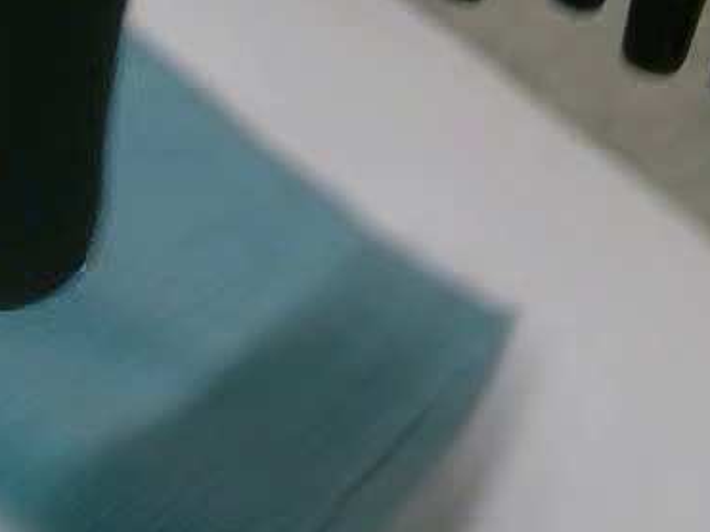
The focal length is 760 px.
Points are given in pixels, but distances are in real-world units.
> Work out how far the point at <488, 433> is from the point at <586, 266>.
19.8cm
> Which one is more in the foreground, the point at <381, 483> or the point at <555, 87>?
the point at <381, 483>
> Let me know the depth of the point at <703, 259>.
58.8cm
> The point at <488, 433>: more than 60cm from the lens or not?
nope
